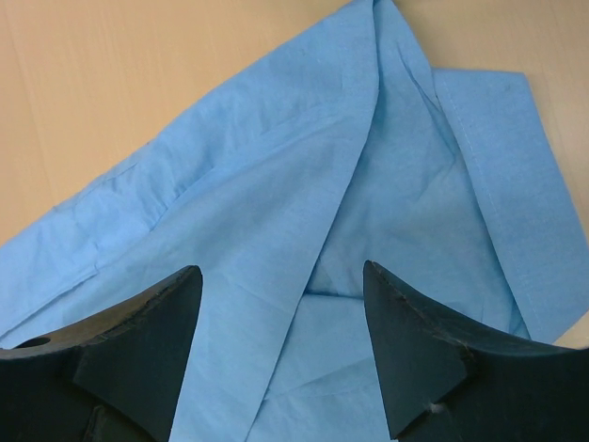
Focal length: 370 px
The depth of the point at (x=66, y=368) is 61 mm.
Seen from the camera, the point at (x=131, y=336) lies at a depth of 85 mm.
As far as I can tell, the point at (x=363, y=389) is 232 mm from the camera.
Seen from the camera, the point at (x=339, y=329) lies at a depth of 233 mm.
